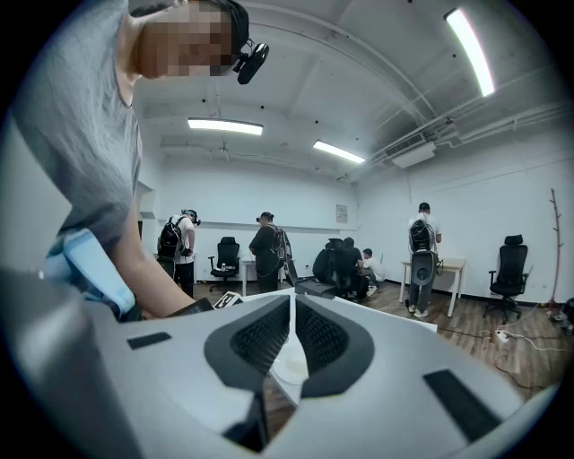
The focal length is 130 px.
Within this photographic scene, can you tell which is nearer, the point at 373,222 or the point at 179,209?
the point at 179,209

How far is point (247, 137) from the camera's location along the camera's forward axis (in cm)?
254.1

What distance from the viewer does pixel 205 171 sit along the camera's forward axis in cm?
278.5

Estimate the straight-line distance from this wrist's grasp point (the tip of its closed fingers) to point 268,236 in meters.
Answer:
1.47

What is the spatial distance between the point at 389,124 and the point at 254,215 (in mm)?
3516

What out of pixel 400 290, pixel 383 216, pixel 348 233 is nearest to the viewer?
pixel 400 290

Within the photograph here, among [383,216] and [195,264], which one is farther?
[383,216]

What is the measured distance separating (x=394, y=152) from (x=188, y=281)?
414.6 cm

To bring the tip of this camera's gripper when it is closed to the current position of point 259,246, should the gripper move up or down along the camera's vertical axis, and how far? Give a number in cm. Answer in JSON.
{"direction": "down", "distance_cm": 15.1}

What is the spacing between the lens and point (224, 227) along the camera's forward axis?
2.93 metres

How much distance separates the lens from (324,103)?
1764 mm

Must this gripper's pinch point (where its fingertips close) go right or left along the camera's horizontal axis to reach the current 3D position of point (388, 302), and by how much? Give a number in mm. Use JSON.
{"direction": "right", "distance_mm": 1728}

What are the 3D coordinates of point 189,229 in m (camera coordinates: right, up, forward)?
(-1.245, -0.017, 1.448)

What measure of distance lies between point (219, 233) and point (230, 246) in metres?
0.39

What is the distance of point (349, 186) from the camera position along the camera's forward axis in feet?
13.50

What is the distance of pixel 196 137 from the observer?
7.667 ft

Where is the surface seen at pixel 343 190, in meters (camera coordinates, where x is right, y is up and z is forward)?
(1.668, 1.196, 4.024)

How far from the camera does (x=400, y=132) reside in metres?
2.02

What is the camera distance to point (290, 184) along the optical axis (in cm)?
344.0

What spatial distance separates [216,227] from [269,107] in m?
2.65

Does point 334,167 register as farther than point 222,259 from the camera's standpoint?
Yes

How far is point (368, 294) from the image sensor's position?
2293 mm

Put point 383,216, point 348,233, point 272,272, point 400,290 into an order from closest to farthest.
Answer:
point 272,272
point 400,290
point 383,216
point 348,233

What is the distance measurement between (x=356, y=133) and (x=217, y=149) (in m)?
3.00

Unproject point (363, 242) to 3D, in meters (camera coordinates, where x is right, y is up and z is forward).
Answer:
(2.231, -0.429, 3.862)

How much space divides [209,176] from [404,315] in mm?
4602

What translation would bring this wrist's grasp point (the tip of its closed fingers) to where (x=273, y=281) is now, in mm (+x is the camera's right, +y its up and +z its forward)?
(-208, -598, 1474)
